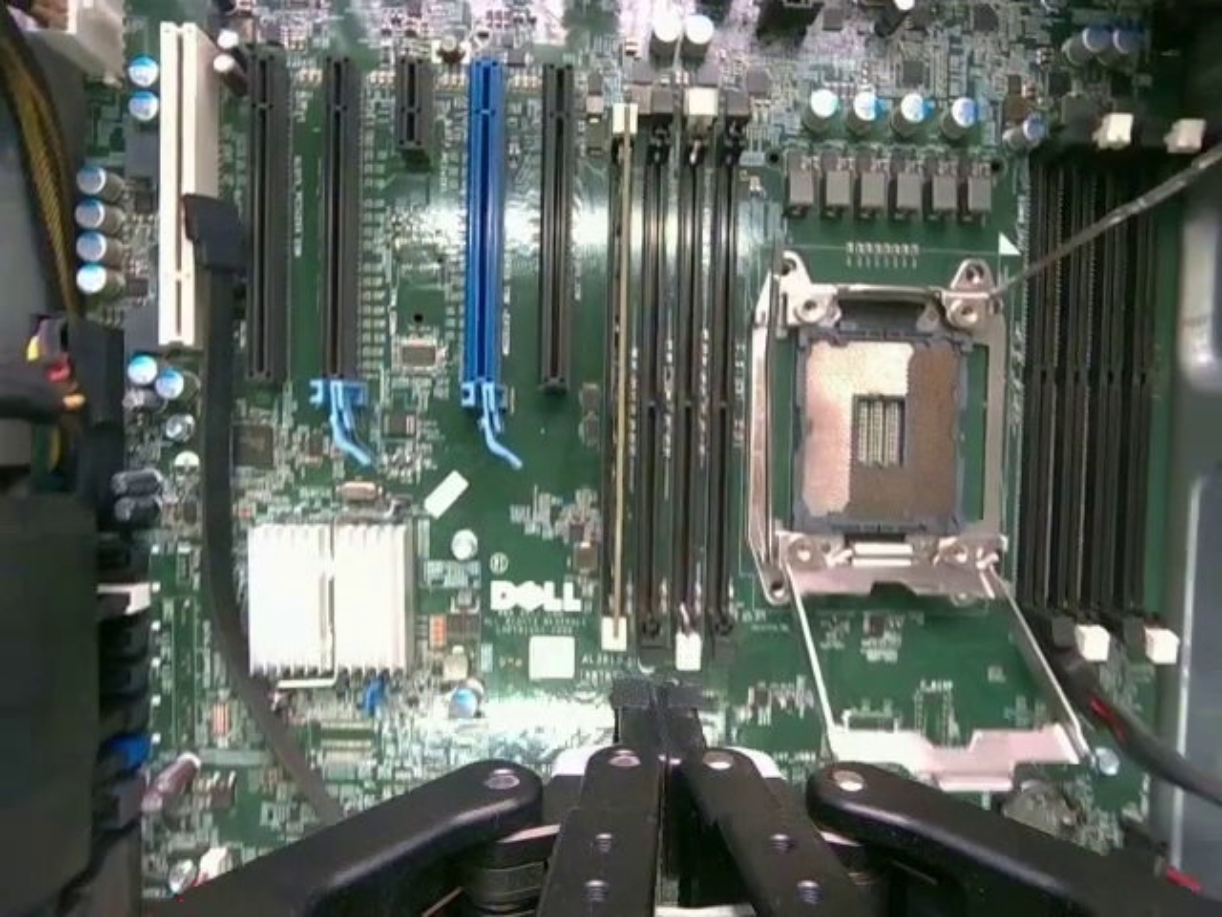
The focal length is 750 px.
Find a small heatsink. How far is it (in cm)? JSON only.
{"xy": [329, 598], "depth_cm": 20.9}
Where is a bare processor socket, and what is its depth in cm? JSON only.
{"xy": [879, 430], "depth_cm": 22.1}
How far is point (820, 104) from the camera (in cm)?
21.1
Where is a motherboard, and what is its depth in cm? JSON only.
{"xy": [480, 497], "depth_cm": 22.0}
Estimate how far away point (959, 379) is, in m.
0.220
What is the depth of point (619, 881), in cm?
7.6
